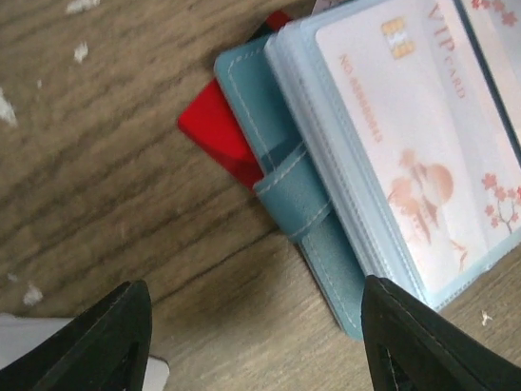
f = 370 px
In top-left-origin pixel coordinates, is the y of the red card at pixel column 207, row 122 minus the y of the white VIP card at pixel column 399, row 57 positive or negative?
positive
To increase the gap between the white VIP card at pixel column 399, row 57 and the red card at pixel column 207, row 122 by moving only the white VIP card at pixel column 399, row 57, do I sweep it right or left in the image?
right
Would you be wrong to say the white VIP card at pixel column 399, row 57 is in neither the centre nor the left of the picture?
no
